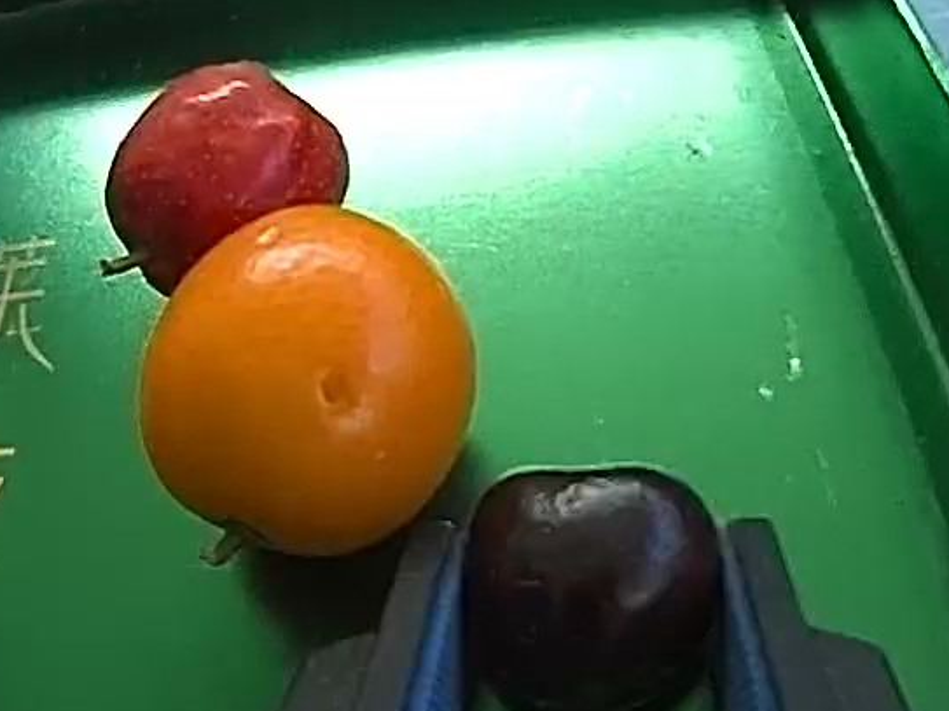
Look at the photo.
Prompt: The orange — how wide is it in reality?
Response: 3.8cm

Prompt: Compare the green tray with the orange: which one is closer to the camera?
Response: the orange

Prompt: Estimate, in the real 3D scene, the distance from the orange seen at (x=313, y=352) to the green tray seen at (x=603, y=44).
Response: 10.3cm

